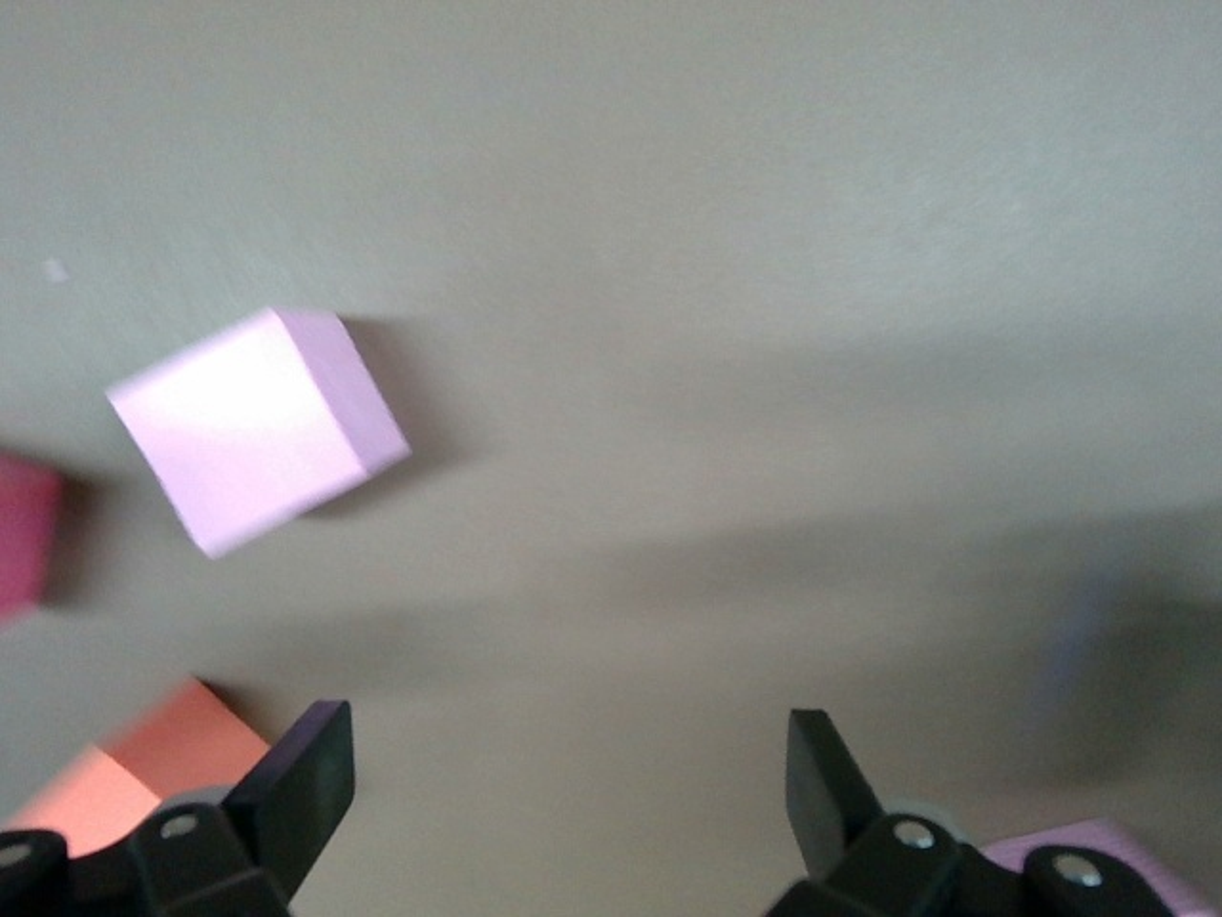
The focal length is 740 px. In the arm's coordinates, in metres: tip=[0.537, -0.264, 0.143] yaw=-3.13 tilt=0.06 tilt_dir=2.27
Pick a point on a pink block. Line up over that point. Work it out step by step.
Pink block: at (260, 421)
Spot straight below the gripper: (578, 566)
Offset right in the image ≈ -0.100 m
Offset up in the image ≈ 0.068 m
Image right, in the arm's axes = (cos(yaw), sin(yaw)) = (cos(-3.13), sin(-3.13)) = (-1.000, -0.012)
Image up, in the arm's axes = (-sin(yaw), cos(yaw)) = (0.012, -1.000)
Move = offset right × image right + offset up × image up = -0.100 × (-1.000, -0.012) + 0.068 × (0.012, -1.000) = (0.101, -0.067) m
Target = tip + move = (0.537, -0.264) + (0.101, -0.067) = (0.638, -0.331) m
Length of the move = √(0.101² + (-0.067)²) = 0.121 m
Lined up before moving (within 0.02 m)? 0.121 ≥ 0.02, so no
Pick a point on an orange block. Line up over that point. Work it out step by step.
Orange block: at (188, 744)
Spot straight below the gripper: (578, 566)
Offset right in the image ≈ -0.154 m
Offset up in the image ≈ -0.059 m
Image right, in the arm's axes = (cos(yaw), sin(yaw)) = (cos(-3.13), sin(-3.13)) = (-1.000, -0.012)
Image up, in the arm's axes = (-sin(yaw), cos(yaw)) = (0.012, -1.000)
Move = offset right × image right + offset up × image up = -0.154 × (-1.000, -0.012) + (-0.059) × (0.012, -1.000) = (0.153, 0.061) m
Target = tip + move = (0.537, -0.264) + (0.153, 0.061) = (0.690, -0.203) m
Length of the move = √(0.153² + 0.061²) = 0.165 m
Lined up before moving (within 0.02 m)? 0.165 ≥ 0.02, so no
